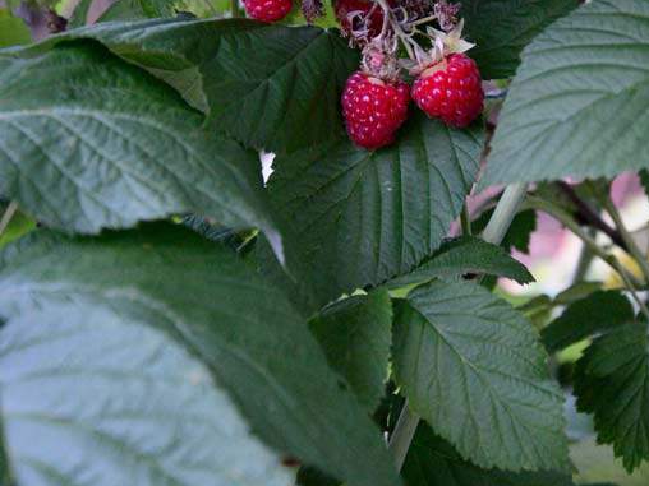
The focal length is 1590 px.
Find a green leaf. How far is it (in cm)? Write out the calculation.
Position in the image: (372, 204)
Edges: (288, 250), (482, 143)
Span in the image = √((482 - 288)² + (250 - 143)²) = 222 px
Real span ≈ 5.6 cm
Distance from the camera = focal length × real span / span in the image = 1590 × 5.6 / 222 = 40.1 cm
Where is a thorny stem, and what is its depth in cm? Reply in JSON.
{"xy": [629, 240], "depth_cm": 56.1}
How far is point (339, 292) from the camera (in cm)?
39.5
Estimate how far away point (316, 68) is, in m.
0.41
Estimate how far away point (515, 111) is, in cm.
36.0
